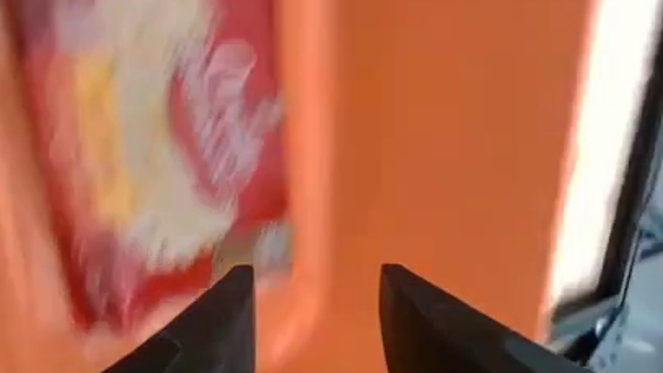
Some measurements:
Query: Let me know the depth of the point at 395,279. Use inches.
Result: 3.9in
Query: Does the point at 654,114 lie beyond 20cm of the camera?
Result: yes
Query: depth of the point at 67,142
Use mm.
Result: 172mm
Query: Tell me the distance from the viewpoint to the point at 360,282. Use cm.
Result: 26.1cm
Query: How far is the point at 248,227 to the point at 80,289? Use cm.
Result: 7.4cm
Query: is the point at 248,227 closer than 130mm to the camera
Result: no
